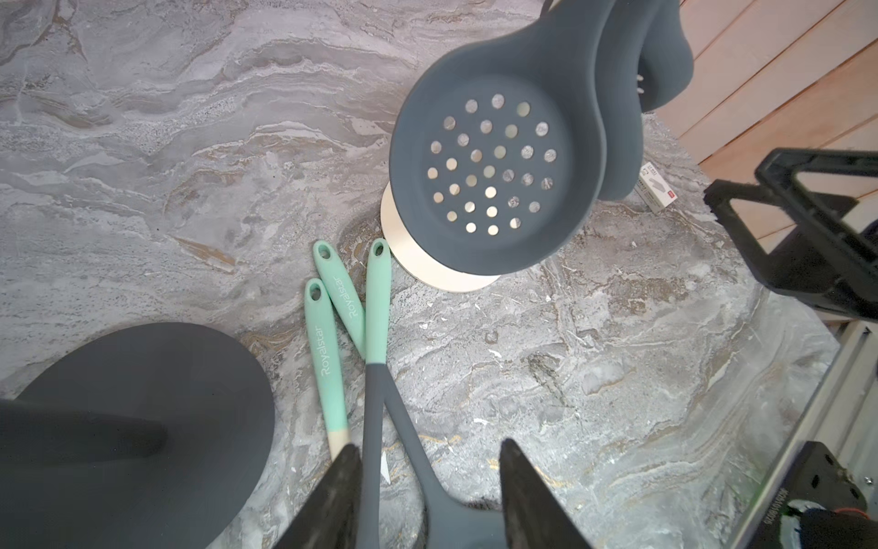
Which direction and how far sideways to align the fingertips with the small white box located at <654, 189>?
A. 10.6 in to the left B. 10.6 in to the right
B. 10.6 in to the right
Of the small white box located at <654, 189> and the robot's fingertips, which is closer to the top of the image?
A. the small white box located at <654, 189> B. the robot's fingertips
A. the small white box located at <654, 189>
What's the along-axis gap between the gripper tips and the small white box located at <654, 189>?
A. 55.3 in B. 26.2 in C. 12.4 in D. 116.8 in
C. 12.4 in
